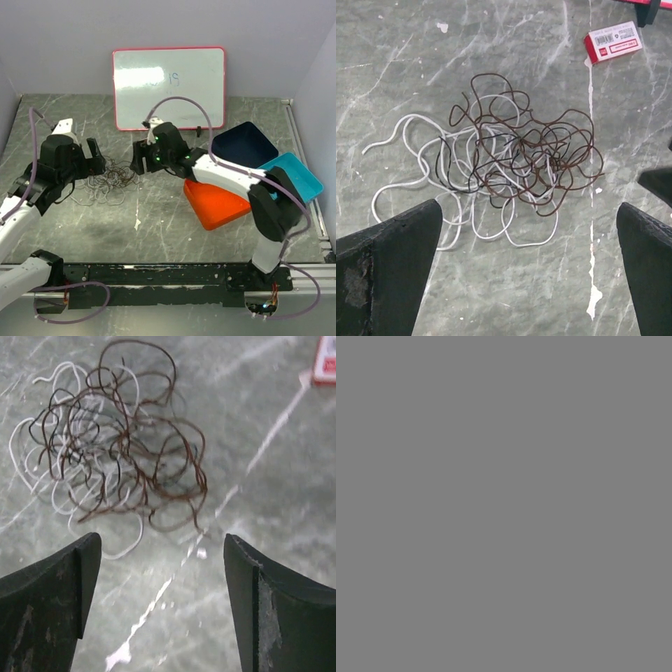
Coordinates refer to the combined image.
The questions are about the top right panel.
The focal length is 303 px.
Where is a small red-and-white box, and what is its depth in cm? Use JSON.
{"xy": [613, 42], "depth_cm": 37.7}
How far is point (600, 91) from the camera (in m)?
0.383
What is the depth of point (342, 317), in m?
0.074
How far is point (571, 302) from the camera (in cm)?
34.7
